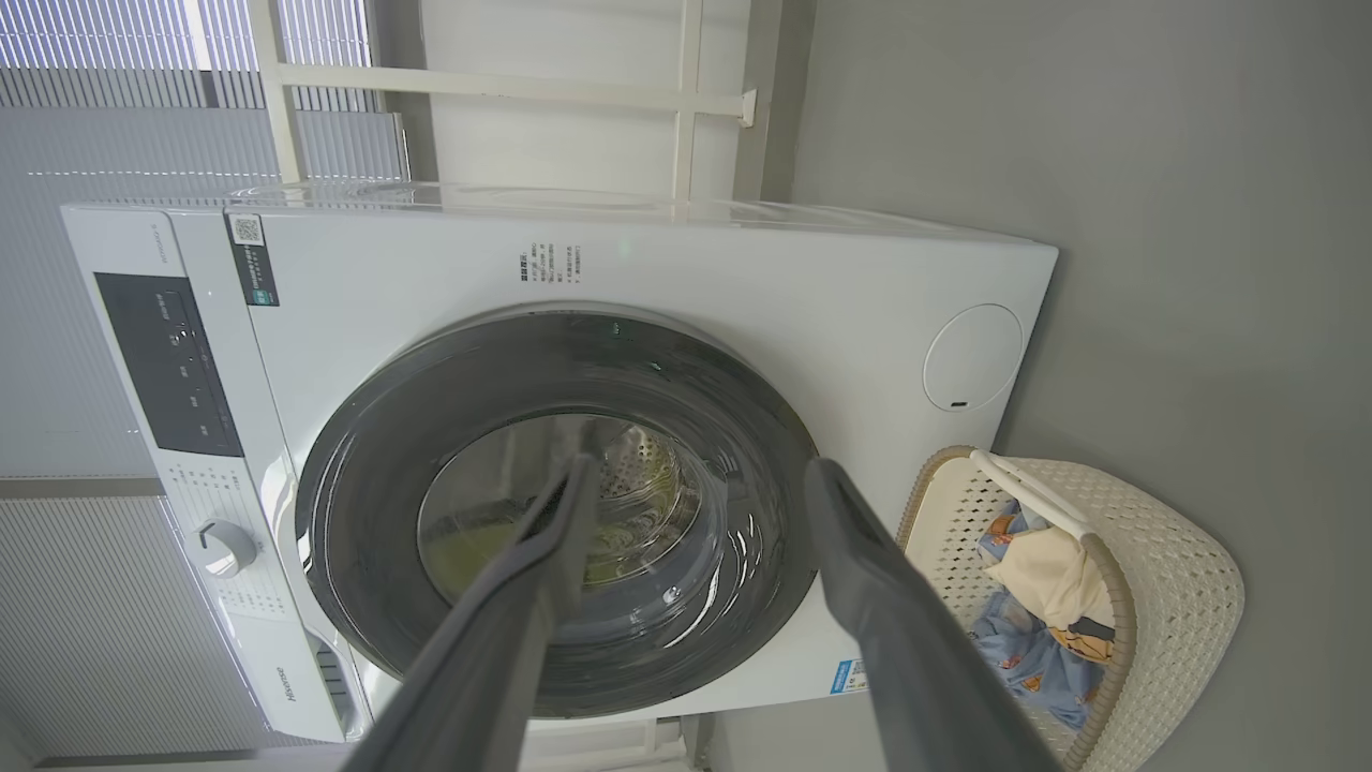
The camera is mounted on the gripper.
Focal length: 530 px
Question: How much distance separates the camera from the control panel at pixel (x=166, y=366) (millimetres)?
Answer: 383mm

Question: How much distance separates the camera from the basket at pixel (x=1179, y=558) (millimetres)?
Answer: 330mm

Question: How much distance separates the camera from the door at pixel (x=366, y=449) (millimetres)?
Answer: 390mm

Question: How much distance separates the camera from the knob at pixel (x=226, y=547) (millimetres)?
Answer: 452mm

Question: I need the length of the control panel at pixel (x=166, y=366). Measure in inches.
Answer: 5.6in

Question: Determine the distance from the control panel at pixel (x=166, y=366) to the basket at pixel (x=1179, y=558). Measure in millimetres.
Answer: 724mm

